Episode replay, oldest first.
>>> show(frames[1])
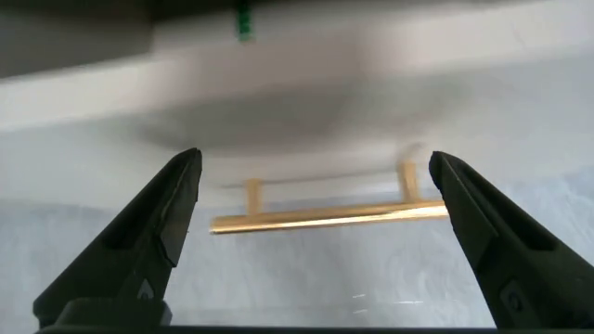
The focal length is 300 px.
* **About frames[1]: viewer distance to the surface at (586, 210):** 566 millimeters
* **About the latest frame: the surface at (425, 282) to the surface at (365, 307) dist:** 126 millimeters
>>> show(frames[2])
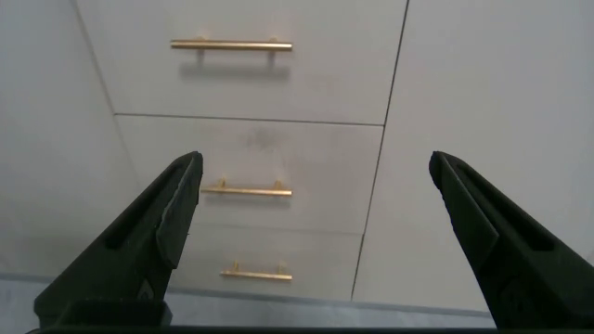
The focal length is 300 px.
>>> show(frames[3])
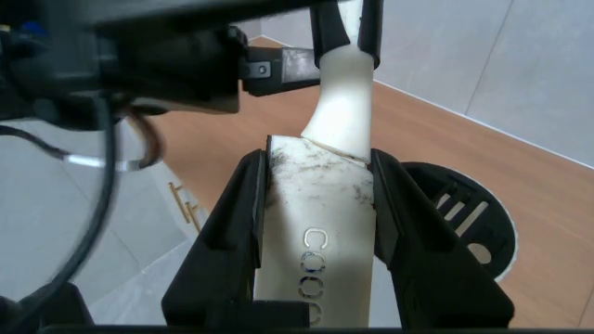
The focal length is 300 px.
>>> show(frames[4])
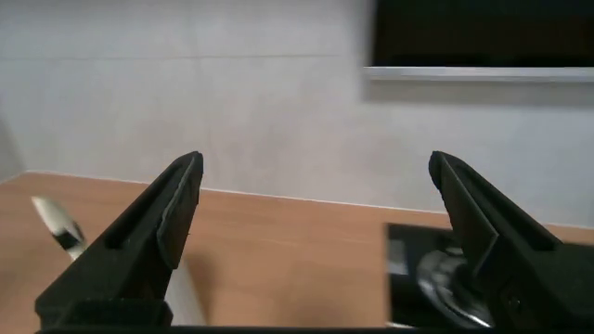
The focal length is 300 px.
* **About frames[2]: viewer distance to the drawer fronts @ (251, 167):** 513 millimeters
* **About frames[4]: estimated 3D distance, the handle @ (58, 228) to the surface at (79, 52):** 685 millimeters
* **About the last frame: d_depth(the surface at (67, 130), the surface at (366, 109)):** 225 millimeters
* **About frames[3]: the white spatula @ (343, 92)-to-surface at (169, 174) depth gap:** 536 millimeters
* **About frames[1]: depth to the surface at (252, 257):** 655 millimeters
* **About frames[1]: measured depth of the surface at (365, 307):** 600 millimeters
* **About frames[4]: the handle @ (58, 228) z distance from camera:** 387 millimeters
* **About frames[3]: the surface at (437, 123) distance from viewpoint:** 718 millimeters
